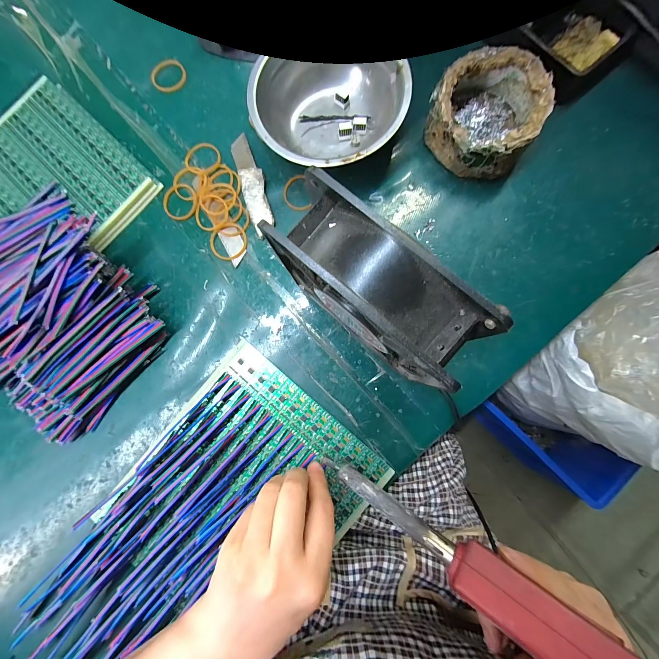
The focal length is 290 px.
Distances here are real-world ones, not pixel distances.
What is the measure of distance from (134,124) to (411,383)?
0.358 m

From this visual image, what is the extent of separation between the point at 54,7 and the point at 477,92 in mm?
443

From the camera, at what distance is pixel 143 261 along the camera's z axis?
265mm

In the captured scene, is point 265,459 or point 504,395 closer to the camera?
point 265,459

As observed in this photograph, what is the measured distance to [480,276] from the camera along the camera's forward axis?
24.0cm

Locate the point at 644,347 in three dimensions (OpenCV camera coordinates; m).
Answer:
(0.541, 0.031, 0.491)

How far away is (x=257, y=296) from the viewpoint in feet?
0.831

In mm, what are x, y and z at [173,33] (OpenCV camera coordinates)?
(-158, -299, 290)

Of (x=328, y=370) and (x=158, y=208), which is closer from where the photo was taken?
(x=328, y=370)

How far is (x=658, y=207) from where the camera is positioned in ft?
0.766

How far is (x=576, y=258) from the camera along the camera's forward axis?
0.770 feet

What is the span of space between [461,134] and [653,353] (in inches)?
21.88

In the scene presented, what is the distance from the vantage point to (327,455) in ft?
0.763

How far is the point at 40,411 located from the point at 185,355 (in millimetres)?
121

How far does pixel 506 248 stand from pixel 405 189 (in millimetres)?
100

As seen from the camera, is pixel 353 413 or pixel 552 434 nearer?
pixel 353 413

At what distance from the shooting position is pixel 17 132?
278mm

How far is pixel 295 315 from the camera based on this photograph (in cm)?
24.8

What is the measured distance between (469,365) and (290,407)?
152mm

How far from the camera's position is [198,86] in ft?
0.924

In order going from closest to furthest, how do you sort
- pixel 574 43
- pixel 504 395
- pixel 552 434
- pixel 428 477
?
pixel 574 43
pixel 428 477
pixel 504 395
pixel 552 434

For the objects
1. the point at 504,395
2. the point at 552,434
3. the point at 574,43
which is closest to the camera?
the point at 574,43

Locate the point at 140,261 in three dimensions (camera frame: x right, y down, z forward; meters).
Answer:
(-0.176, -0.064, 0.266)
